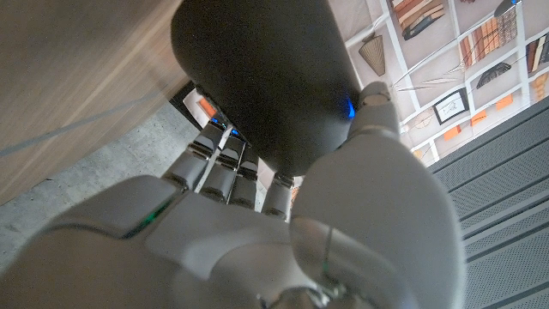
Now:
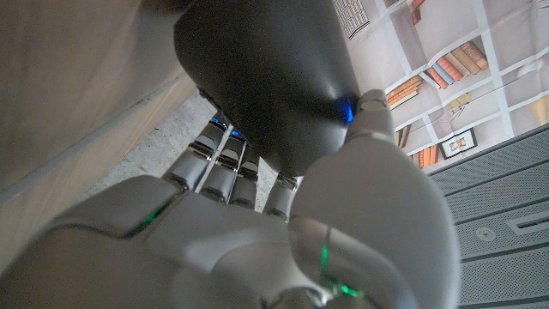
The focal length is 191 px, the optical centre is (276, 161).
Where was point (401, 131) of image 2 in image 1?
hidden
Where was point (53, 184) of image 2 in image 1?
out of view
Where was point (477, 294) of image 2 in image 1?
out of view
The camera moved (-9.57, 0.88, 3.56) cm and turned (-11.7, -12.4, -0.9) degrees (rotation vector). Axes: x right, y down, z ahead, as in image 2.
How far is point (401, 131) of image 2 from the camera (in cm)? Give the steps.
In image 1: hidden, so can't triangulate
Depth ≈ 74.8 cm
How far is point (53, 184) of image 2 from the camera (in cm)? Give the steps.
In image 1: out of view, so can't triangulate
Depth ≈ 15.7 cm
